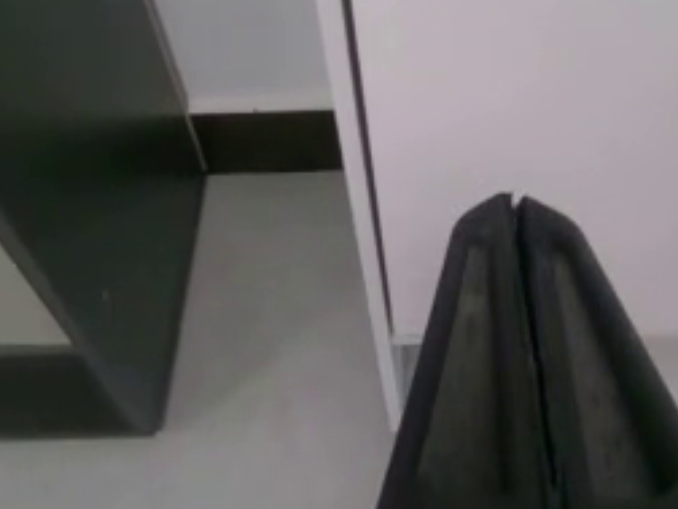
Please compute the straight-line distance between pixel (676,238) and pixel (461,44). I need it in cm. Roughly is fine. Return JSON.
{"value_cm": 16}
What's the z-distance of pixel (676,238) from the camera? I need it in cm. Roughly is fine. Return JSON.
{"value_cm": 42}
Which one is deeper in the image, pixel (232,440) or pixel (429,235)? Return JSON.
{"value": "pixel (232,440)"}
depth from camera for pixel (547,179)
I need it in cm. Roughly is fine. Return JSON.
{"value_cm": 39}
